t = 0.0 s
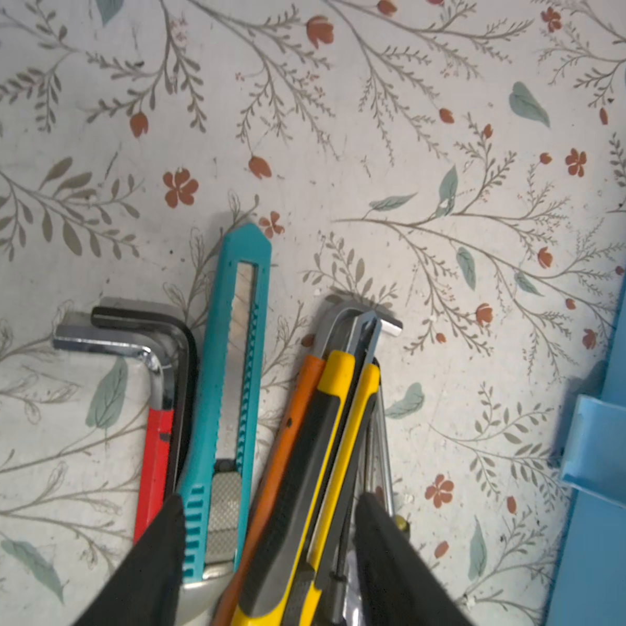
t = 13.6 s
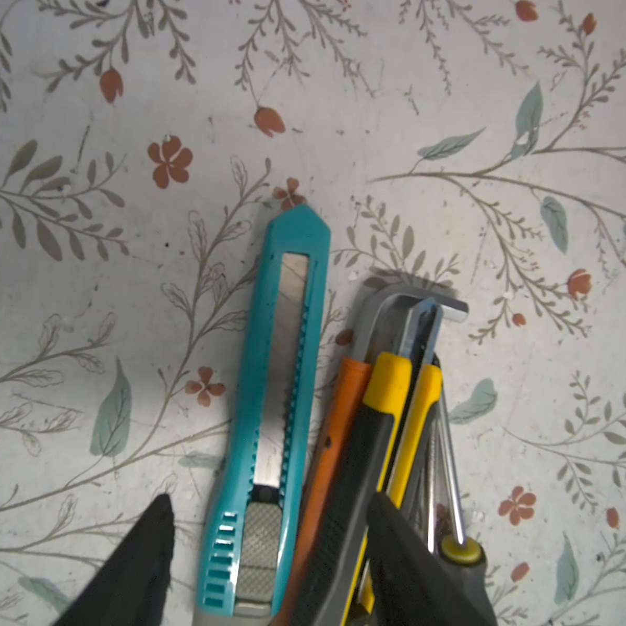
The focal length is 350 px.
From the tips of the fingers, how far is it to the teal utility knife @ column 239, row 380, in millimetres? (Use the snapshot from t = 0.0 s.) 76 mm.
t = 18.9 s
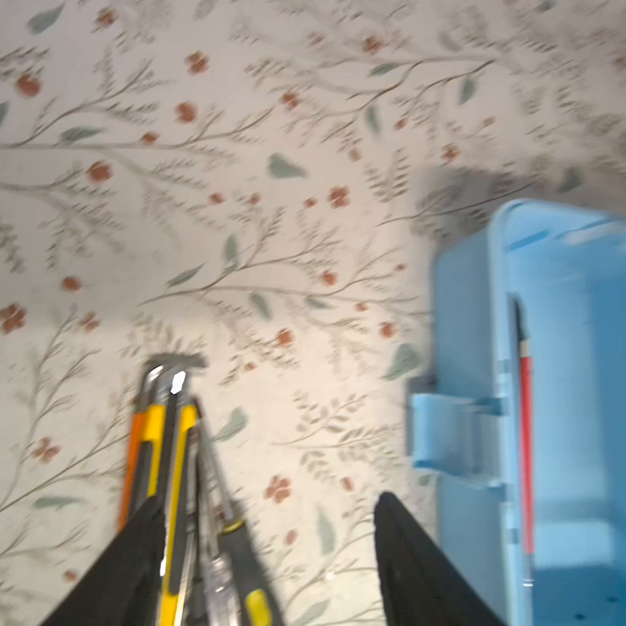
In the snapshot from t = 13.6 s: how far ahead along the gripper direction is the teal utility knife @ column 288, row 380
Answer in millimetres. 52 mm.
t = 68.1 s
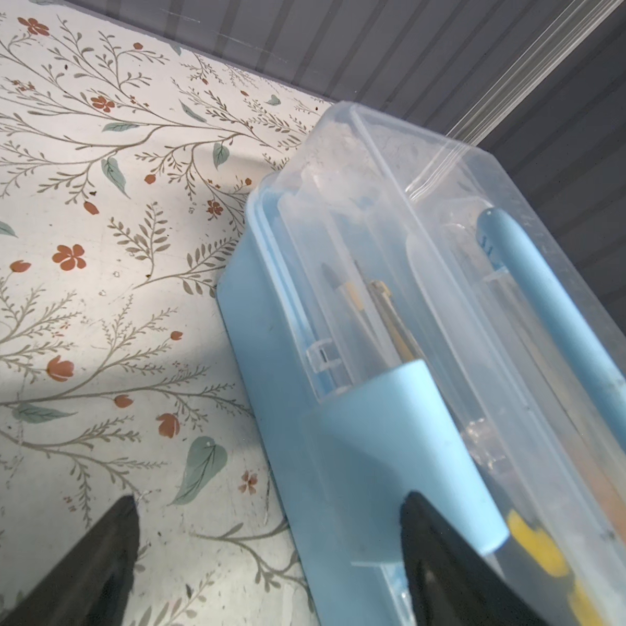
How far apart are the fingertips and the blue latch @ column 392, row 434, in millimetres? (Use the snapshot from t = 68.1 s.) 45 mm.
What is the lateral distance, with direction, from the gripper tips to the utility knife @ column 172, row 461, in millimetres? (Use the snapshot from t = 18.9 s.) 55 mm left.
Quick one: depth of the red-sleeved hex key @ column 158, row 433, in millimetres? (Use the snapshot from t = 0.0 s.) 149 mm.
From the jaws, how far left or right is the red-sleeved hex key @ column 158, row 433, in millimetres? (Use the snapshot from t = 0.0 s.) 46 mm left.
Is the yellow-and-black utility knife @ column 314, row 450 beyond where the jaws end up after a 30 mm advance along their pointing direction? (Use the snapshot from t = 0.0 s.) Yes.
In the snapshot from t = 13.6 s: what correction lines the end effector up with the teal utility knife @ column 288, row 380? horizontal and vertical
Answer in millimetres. 9 mm right, 4 mm up.
